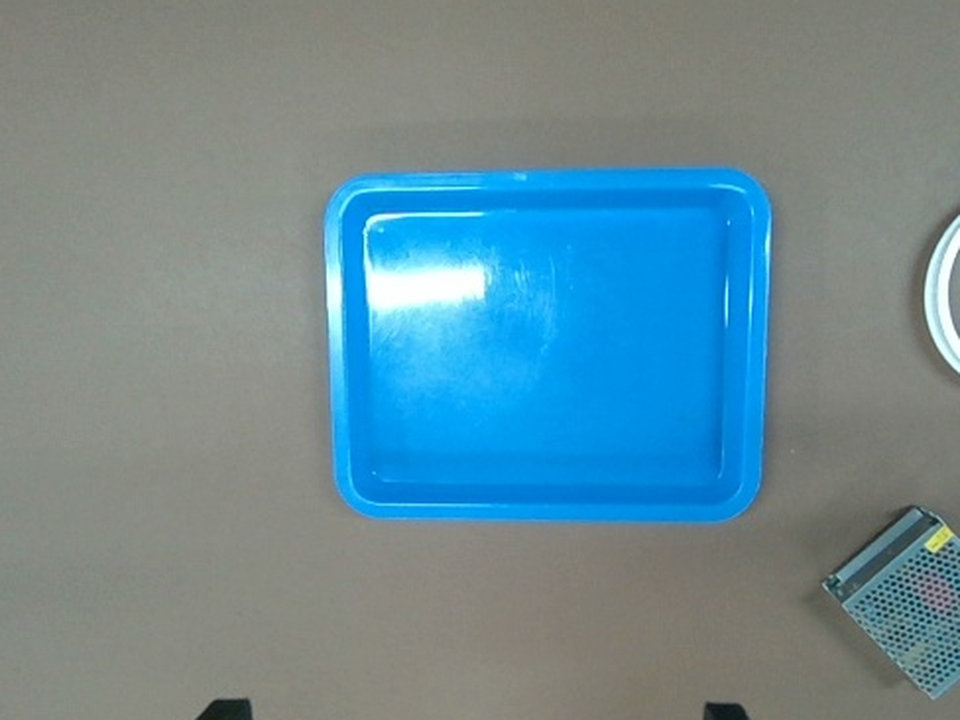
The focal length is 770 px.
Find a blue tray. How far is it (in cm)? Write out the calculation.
Pixel: (353, 351)
Opposite edges: (329, 345), (766, 345)
Span in the image = 766 - 329 = 437 px
Actual span ≈ 33.6 cm
Depth = focal length * actual span / span in the image = 770 * 33.6 / 437 = 59.2 cm
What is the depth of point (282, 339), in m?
0.619
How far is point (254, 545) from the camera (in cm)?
64.8
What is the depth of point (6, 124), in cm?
60.4
